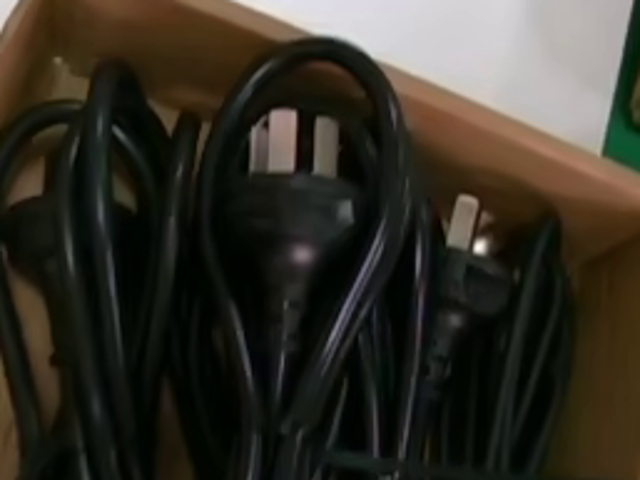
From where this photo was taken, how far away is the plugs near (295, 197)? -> The camera sees the plugs near (295, 197) at a depth of 224 mm.
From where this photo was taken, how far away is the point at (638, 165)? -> The camera sees the point at (638, 165) at a depth of 350 mm.
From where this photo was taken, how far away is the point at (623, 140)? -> The camera sees the point at (623, 140) at a depth of 352 mm.
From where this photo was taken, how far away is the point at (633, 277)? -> The camera sees the point at (633, 277) at a depth of 292 mm.
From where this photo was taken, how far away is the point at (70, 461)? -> The camera sees the point at (70, 461) at a depth of 234 mm.
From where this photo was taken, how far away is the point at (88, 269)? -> The camera sees the point at (88, 269) at a depth of 243 mm.
